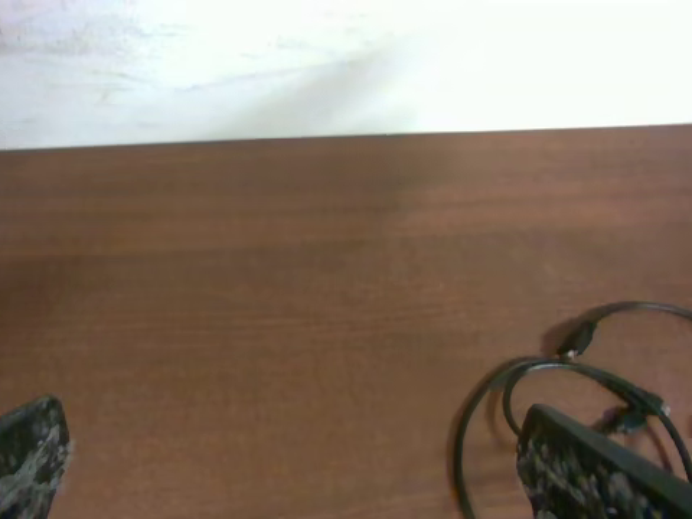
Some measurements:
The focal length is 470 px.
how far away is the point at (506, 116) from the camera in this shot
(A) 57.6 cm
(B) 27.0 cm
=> (A) 57.6 cm
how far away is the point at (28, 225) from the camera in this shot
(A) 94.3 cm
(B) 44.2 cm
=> (B) 44.2 cm
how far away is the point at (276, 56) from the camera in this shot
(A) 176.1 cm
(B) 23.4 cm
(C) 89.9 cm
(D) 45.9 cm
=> (D) 45.9 cm
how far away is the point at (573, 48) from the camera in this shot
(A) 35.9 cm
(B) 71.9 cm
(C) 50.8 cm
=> (C) 50.8 cm
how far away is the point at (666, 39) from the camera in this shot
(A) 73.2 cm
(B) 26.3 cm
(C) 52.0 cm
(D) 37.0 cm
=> (C) 52.0 cm
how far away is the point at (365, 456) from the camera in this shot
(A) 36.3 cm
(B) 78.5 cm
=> (A) 36.3 cm
